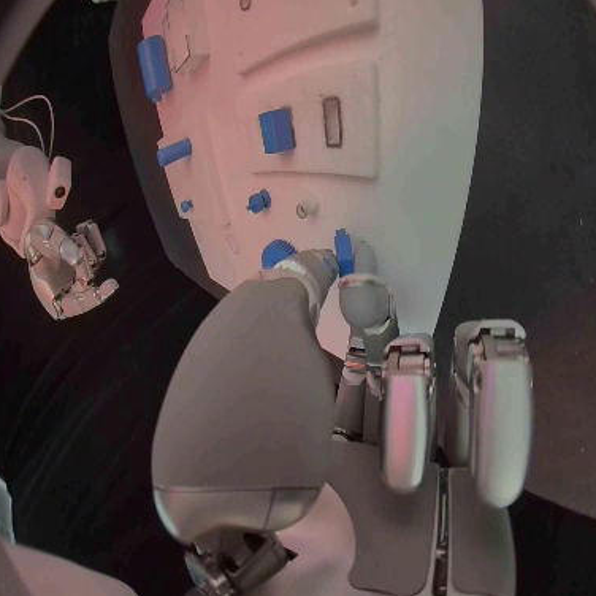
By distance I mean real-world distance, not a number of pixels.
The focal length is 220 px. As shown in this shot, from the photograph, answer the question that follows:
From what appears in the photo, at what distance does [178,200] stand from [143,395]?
761 millimetres

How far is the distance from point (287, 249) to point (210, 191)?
11.1cm

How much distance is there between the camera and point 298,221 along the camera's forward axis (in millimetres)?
181

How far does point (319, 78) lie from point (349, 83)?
0.019 metres

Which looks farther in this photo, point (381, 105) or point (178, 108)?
point (178, 108)

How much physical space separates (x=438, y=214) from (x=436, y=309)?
2.36 inches

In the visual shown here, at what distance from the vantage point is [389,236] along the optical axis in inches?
5.24

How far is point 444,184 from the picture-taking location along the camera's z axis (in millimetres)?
93

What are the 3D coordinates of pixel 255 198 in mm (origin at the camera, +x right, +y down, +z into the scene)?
(-37, -69, 181)

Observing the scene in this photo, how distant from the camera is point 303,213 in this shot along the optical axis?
154mm

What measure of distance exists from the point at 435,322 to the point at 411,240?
0.058 meters

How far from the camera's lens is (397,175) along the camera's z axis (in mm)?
109

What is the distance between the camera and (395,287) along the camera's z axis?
15.1 centimetres

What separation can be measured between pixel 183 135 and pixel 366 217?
22.0cm

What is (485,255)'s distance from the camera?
9.6 centimetres

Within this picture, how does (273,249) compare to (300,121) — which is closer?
(300,121)

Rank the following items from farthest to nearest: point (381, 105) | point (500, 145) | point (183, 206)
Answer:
1. point (183, 206)
2. point (381, 105)
3. point (500, 145)

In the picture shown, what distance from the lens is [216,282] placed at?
402 mm

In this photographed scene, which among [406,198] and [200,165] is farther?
[200,165]

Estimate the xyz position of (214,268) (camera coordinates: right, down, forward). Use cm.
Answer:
(-14.4, -4.1, 36.2)

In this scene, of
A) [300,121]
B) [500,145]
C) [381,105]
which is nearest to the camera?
[500,145]

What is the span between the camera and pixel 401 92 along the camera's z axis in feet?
0.275

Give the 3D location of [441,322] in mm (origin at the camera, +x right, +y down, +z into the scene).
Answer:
(107, 14, 140)
